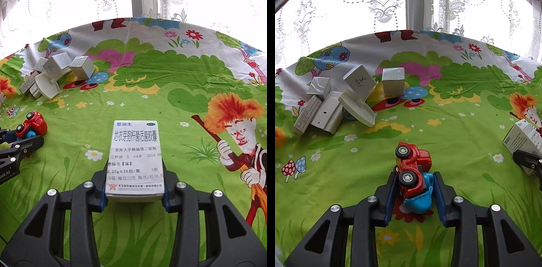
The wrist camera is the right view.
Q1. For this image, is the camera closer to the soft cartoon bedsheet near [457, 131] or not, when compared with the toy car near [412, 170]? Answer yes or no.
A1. No.

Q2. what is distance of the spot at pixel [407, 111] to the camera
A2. 20.8 cm.

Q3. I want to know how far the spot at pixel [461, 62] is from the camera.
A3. 27.3 cm.

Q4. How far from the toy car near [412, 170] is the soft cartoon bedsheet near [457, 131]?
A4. 10.5 cm.

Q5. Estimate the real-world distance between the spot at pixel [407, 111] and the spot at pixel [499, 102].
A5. 21.1 cm.

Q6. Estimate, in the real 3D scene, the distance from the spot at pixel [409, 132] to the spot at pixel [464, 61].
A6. 26.2 cm.

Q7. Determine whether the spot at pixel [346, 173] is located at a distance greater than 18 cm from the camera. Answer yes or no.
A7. No.

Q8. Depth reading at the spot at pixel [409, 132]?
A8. 17.4 cm.

